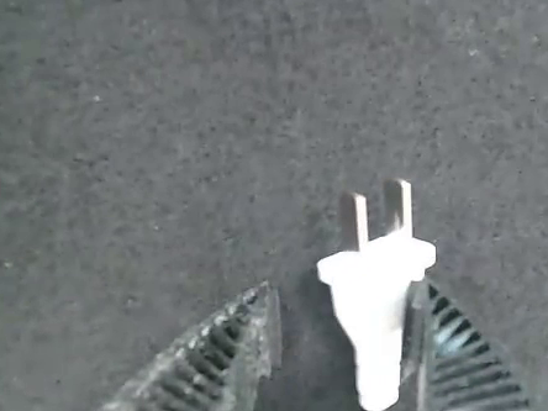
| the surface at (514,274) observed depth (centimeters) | 13 |
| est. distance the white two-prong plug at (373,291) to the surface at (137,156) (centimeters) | 5 |
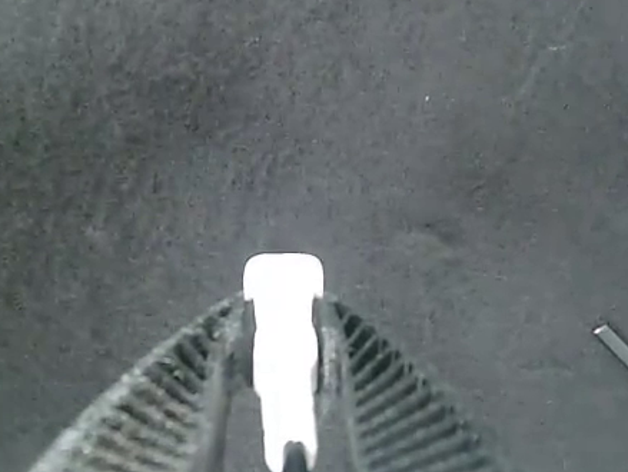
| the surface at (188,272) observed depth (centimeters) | 20 |
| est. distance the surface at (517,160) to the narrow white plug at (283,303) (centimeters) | 10 |
